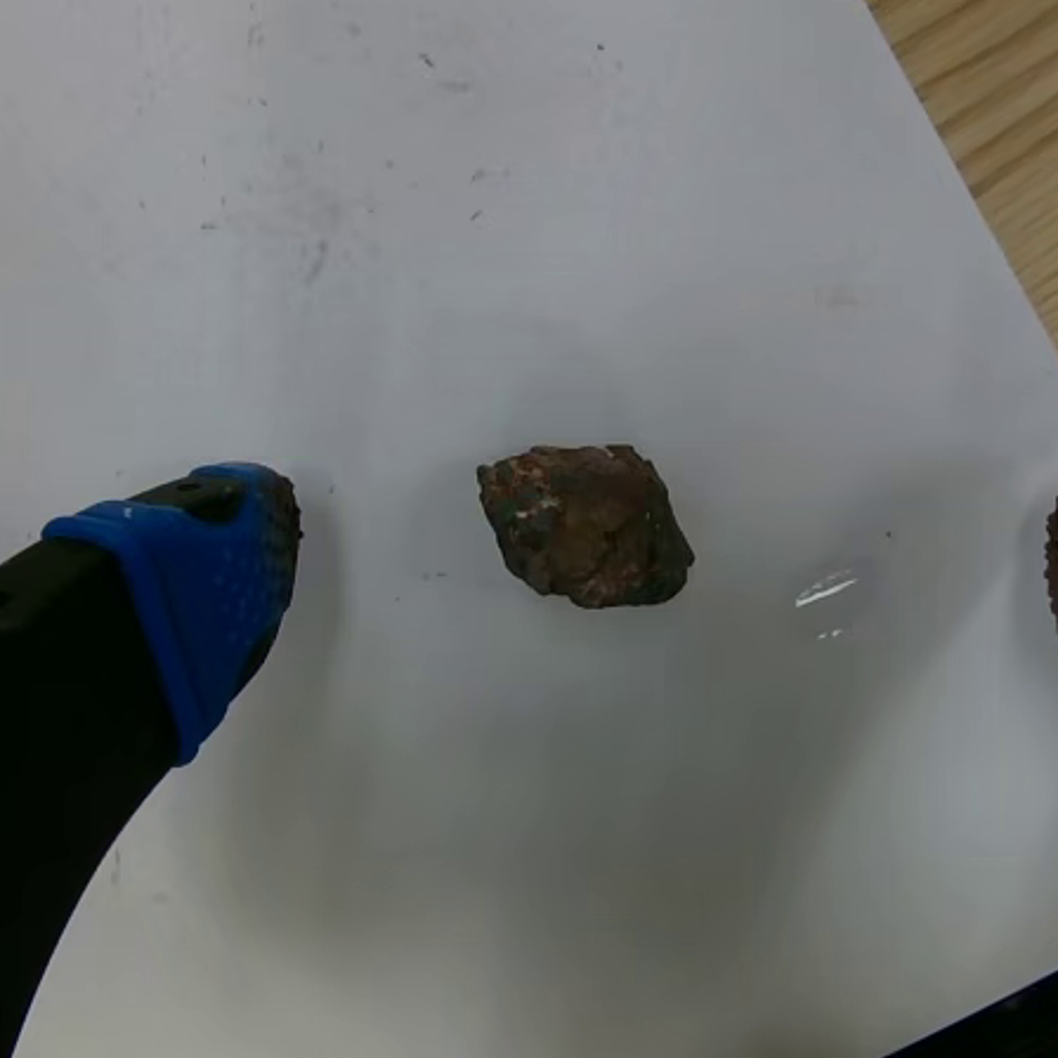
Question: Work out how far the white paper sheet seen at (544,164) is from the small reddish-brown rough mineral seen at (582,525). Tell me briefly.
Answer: The distance is about 42 mm.

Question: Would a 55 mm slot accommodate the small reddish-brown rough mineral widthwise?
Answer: Yes

